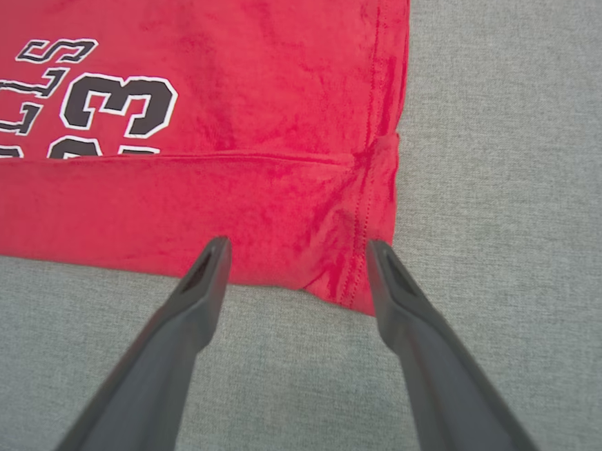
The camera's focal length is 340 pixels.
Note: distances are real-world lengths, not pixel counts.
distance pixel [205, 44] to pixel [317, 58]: 75 mm
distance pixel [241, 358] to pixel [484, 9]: 263 mm
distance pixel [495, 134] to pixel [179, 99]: 189 mm
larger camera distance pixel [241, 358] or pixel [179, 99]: pixel [179, 99]
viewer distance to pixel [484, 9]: 218 mm
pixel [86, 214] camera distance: 201 mm
